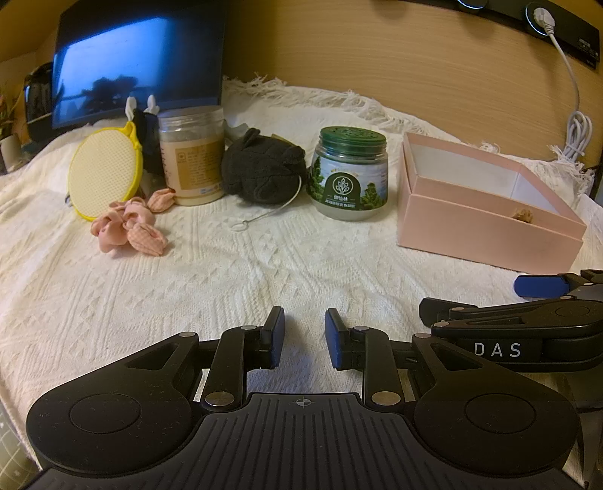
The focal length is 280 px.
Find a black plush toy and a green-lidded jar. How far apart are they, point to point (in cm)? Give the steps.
Black plush toy: pixel (260, 167), depth ~ 25.6 cm
Green-lidded jar: pixel (346, 187), depth ~ 25.3 cm
Difference in the image plane ~ 8.2 cm
Depth difference = 25.6 - 25.3 = 0.3 cm
Straight-line distance = sqrt(difference in the image plane**2 + depth difference**2) = sqrt(8.2**2 + 0.3**2) = 8.2 cm
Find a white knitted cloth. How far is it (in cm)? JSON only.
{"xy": [78, 308], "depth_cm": 15.5}
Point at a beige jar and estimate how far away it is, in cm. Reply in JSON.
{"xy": [191, 135], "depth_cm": 24.6}
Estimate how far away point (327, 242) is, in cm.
23.6
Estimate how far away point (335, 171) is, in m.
0.251
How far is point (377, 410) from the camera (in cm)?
5.8
